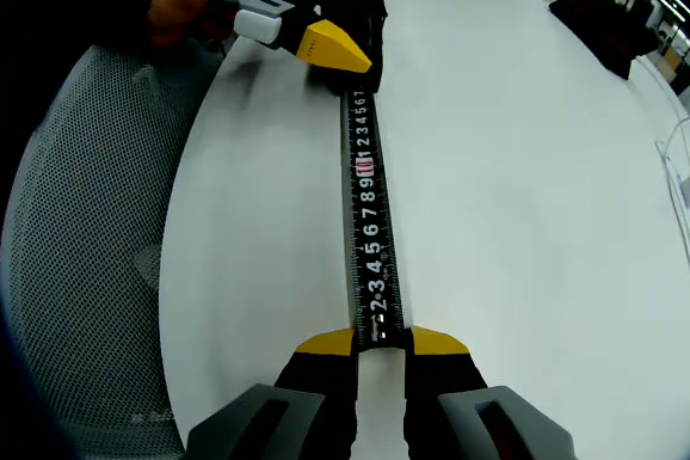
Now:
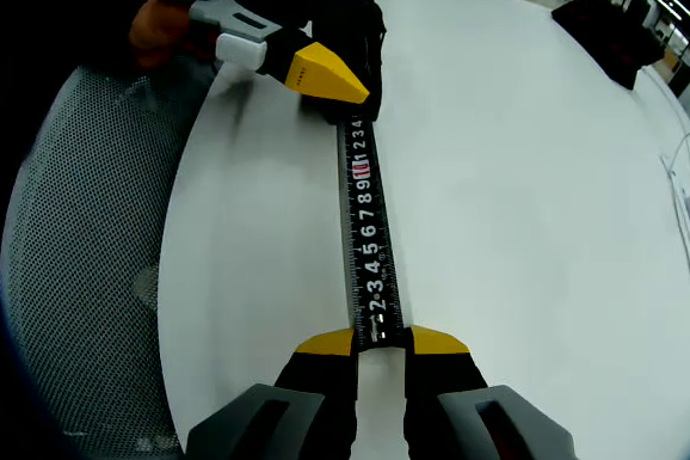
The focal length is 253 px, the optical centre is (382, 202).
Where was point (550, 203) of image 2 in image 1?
[543, 175]
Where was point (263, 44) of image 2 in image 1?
[278, 19]
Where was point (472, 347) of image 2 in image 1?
[468, 306]
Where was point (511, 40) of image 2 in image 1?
[509, 30]
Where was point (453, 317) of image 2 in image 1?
[449, 275]
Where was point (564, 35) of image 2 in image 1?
[561, 27]
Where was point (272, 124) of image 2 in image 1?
[280, 99]
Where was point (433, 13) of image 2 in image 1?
[435, 4]
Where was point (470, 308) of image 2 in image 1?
[466, 268]
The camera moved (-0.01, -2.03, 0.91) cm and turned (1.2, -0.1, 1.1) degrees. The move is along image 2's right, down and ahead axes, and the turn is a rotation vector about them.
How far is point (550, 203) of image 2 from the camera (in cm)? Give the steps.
Match in image 1: (543, 175)
Lens distortion: too large to triangulate
Estimated depth ≈ 15.6 cm
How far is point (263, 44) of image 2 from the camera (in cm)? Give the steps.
Match in image 1: (278, 19)
Lens distortion: too large to triangulate
Estimated depth ≈ 11.5 cm
